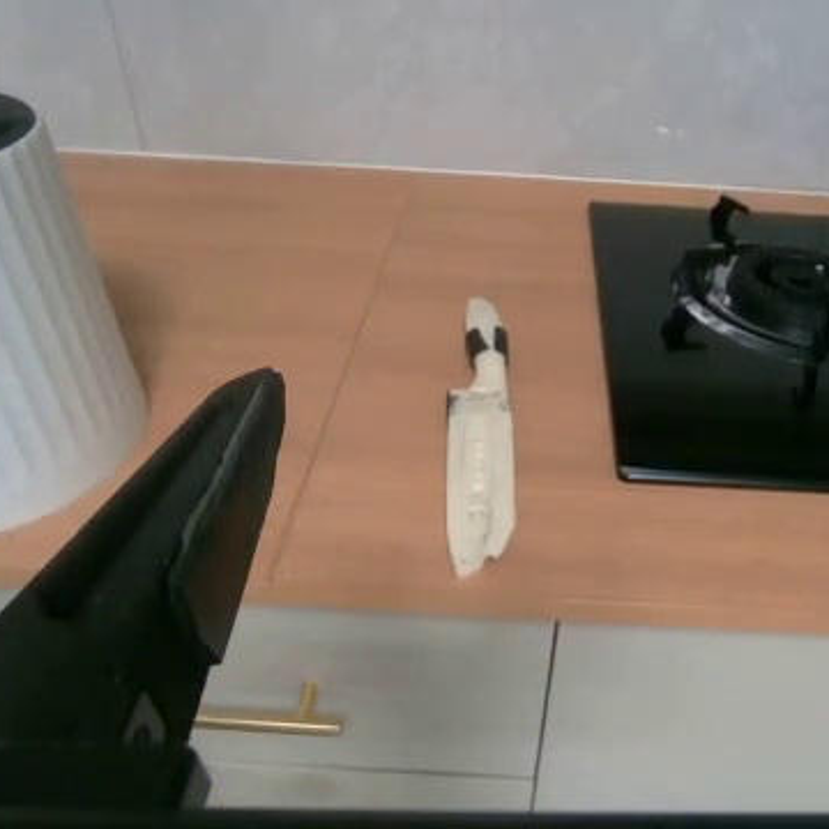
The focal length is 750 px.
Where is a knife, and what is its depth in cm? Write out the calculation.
Position in the image: (482, 436)
Endpoints: (450, 437), (512, 437)
Apparent span = 512 - 450 = 62 px
Physical span ≈ 3.8 cm
Depth = focal length · physical span / apparent span = 750 · 3.8 / 62 = 46.0 cm
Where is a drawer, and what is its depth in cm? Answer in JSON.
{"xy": [457, 668], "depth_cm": 49.5}
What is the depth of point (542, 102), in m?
0.82
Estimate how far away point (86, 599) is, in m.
0.08
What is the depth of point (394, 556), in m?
0.40
